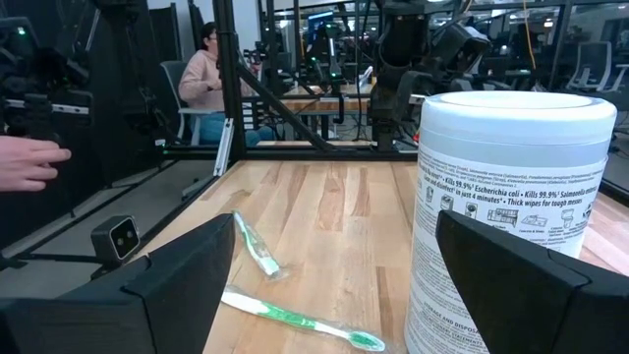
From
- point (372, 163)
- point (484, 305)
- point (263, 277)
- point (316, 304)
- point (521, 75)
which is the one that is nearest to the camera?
point (484, 305)

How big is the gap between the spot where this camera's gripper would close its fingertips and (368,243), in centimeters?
34.5

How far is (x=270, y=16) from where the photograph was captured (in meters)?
3.262

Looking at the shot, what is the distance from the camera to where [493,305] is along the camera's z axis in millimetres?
84

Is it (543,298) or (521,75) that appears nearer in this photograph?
(543,298)

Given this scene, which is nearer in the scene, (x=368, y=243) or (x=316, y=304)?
(x=316, y=304)

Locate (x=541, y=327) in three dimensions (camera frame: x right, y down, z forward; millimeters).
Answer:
(50, 33, 69)

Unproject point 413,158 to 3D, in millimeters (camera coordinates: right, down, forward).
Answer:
(237, -44, 758)

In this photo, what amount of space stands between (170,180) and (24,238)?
118.2 cm

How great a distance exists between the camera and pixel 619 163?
9.716ft

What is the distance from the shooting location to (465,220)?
0.327 feet

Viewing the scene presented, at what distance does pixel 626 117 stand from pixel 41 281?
5620 millimetres

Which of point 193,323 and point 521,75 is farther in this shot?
point 521,75

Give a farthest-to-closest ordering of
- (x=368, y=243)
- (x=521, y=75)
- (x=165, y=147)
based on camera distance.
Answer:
(x=521, y=75), (x=165, y=147), (x=368, y=243)

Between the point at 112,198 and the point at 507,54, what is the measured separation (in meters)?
4.326

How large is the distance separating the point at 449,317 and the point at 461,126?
11.5cm

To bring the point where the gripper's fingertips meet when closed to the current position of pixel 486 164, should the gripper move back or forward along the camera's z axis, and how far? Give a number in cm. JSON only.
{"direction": "forward", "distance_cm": 3.9}

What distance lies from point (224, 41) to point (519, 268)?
30.31 inches

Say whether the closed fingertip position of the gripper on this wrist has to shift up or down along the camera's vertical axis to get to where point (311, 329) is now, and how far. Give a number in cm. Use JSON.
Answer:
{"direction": "down", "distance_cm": 12.6}

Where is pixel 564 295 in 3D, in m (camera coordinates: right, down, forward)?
(0.050, 0.023, 0.063)

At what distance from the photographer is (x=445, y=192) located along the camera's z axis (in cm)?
16.6

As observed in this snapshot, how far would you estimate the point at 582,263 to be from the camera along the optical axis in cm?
7.0

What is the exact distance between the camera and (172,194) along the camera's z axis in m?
2.812

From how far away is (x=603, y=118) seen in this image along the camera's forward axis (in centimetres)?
13.4

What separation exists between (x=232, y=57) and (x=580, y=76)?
4572 millimetres

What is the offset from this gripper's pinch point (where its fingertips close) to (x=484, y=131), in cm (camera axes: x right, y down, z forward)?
(6.8, -4.0, 3.7)

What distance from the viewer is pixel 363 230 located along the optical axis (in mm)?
472
